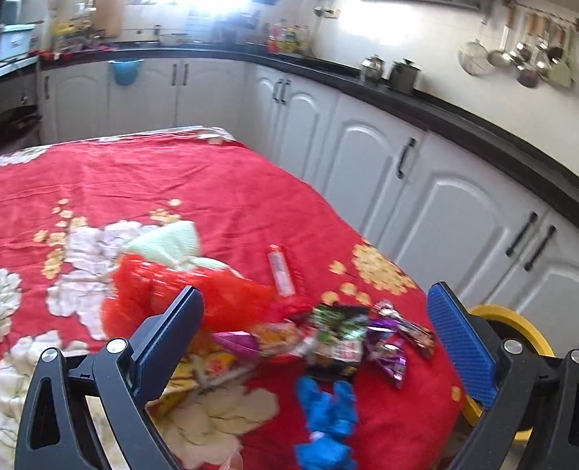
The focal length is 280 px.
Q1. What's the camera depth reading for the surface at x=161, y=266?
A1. approximately 19.5 cm

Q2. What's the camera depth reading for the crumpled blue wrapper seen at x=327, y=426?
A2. approximately 15.9 cm

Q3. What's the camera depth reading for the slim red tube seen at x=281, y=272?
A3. approximately 28.5 cm

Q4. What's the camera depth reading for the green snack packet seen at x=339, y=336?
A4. approximately 23.0 cm

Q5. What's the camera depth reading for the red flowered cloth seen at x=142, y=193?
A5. approximately 36.8 cm

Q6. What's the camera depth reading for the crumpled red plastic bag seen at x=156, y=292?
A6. approximately 17.7 cm

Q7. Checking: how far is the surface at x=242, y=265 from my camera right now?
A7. approximately 30.6 cm

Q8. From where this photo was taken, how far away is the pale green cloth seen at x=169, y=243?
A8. approximately 26.2 cm

